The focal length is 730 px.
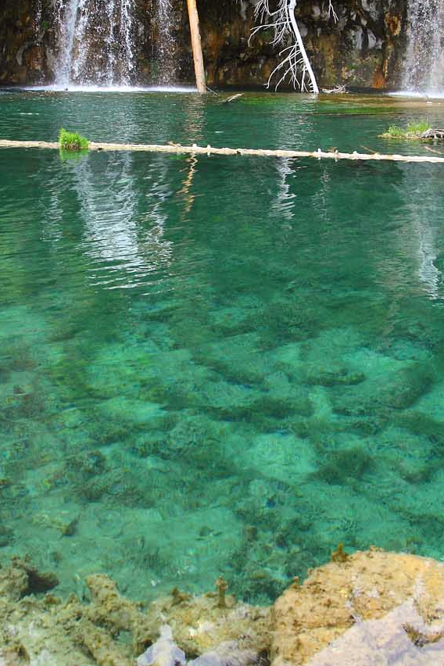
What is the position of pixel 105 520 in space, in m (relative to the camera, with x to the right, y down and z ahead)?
(-0.52, 0.83, 3.48)

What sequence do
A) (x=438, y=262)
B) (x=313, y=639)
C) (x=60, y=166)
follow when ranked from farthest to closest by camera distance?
1. (x=60, y=166)
2. (x=438, y=262)
3. (x=313, y=639)

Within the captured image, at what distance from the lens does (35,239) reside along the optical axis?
773cm

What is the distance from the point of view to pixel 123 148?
11.8m

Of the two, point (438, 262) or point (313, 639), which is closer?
point (313, 639)

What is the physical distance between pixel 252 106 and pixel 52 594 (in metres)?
18.9

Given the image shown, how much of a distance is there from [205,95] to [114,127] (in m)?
9.06

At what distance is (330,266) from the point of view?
22.6ft

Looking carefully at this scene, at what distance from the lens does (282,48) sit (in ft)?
95.6

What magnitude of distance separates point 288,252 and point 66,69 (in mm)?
23108

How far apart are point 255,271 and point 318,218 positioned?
2.13 metres

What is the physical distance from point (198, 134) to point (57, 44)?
1517cm

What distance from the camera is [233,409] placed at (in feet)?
14.5

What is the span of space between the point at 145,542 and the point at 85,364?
1.86 m

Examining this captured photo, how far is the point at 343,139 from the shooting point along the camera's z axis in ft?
45.8

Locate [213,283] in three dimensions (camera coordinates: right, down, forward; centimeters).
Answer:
(-7, -46, 648)

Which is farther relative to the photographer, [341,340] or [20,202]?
[20,202]

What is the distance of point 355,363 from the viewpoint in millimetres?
4941

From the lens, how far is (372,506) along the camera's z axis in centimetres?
354

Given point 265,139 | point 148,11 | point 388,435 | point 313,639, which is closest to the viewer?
point 313,639

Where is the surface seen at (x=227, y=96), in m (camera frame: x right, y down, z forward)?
(0.19, -7.96, 23.55)

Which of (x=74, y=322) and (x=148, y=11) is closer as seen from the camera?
(x=74, y=322)

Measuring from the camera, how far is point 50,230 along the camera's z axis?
8.07 metres
